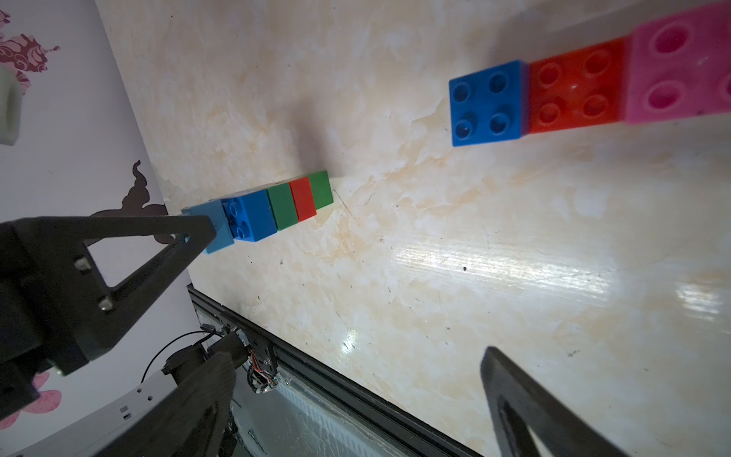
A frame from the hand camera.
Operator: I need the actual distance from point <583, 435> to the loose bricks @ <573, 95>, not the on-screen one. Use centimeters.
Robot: 12.4 cm
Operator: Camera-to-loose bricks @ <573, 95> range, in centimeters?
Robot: 11.7 cm
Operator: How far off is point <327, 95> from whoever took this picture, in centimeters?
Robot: 22.9 cm
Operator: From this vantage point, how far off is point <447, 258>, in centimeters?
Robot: 20.3 cm
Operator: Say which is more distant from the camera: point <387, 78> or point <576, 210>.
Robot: point <387, 78>
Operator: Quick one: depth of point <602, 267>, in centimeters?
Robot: 14.6 cm
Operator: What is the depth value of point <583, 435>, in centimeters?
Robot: 5.9 cm
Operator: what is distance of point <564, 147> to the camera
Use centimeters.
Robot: 14.1 cm
